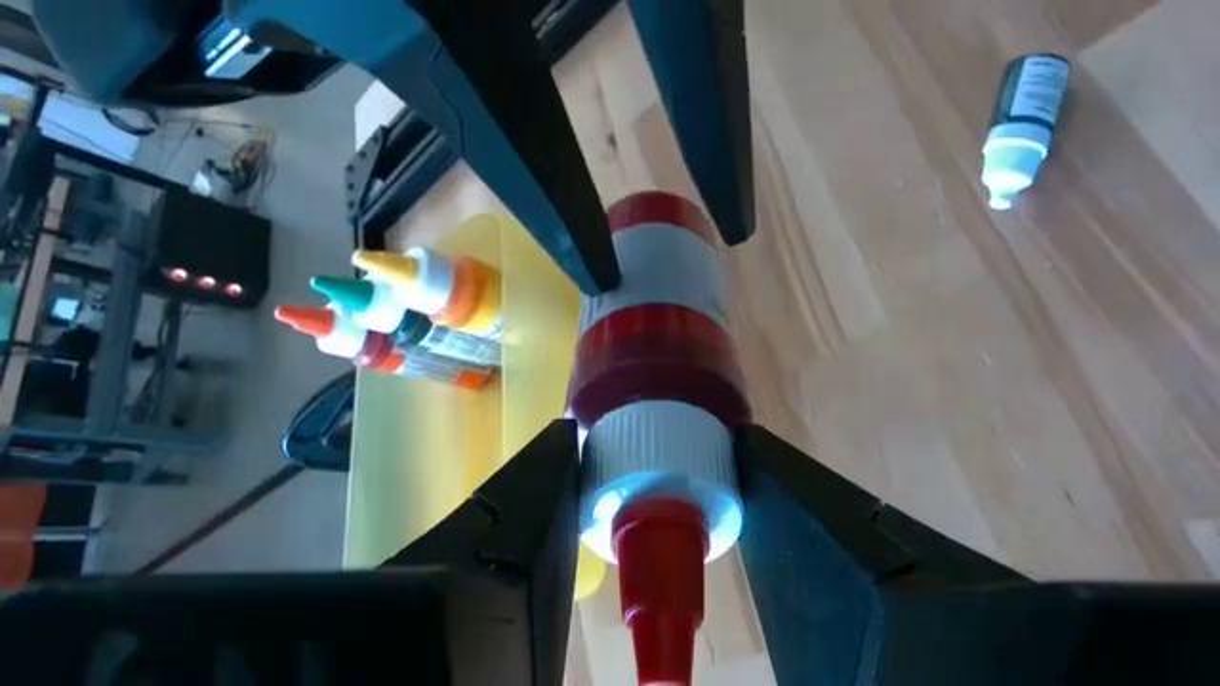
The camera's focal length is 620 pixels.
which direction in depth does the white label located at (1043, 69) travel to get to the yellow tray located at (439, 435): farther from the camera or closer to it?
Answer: farther
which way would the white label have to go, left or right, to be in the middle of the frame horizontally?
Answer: left
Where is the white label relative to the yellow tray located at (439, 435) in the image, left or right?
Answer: right
